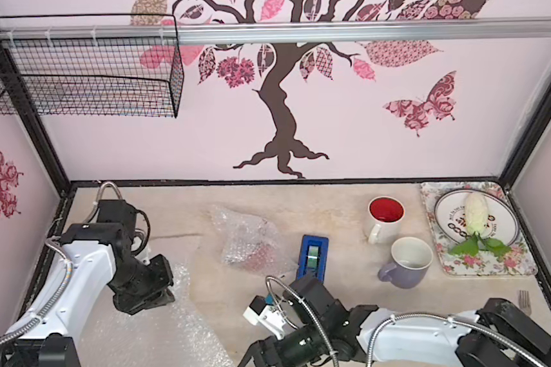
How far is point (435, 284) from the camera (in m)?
1.050
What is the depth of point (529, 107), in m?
1.129
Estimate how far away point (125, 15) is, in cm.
92.4
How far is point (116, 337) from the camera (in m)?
0.920
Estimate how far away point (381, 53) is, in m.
1.020
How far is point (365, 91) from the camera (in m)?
1.082
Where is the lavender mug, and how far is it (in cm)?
(411, 257), 102.4 cm
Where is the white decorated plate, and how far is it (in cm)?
(503, 223), 112.9 cm
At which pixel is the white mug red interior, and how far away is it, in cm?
(385, 214), 108.3 cm
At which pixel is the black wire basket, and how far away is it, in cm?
(133, 66), 96.6 cm
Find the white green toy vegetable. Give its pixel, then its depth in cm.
(476, 207), 112.7 cm
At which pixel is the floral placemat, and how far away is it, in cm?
(452, 264), 106.3 cm
